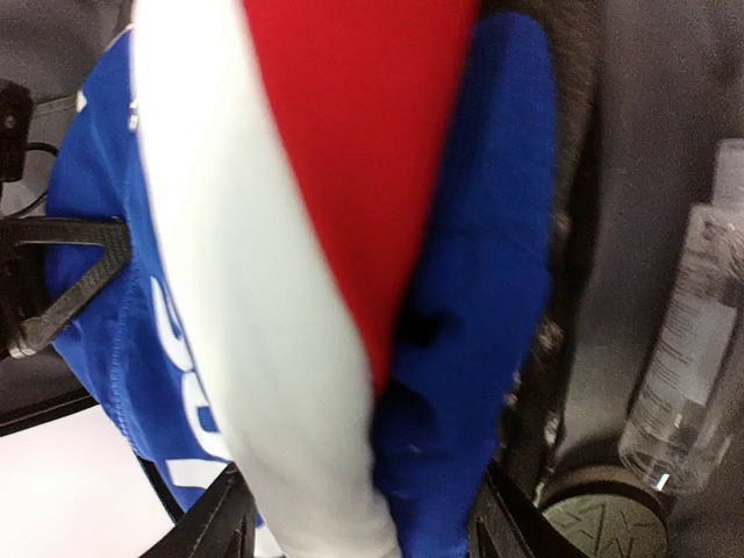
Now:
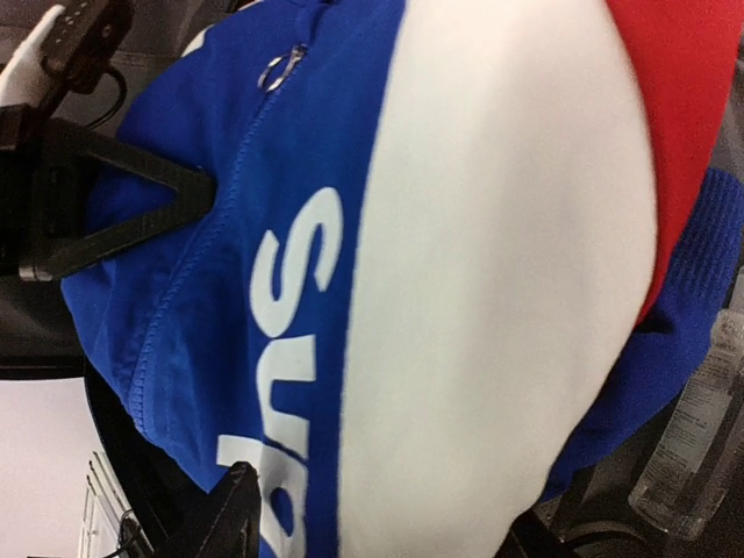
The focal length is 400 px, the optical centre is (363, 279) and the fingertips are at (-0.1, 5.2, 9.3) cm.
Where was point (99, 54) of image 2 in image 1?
[13, 144]
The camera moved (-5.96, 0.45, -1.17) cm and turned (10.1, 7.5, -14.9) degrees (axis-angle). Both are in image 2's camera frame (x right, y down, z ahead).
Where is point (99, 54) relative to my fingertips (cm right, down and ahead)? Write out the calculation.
Match in image 1: (13, 144)
Lens distortion: too large to triangulate
Depth by eye ≈ 14.6 cm
Right of the camera ≈ -13.1 cm
Down from the camera ≈ -11.2 cm
From the fingertips = (right, down, depth) - fingertips = (-13.1, -11.2, 14.6) - (-0.1, 5.2, 9.3) = (-13.0, -16.4, 5.3) cm
Is that point where the fingertips would close? no
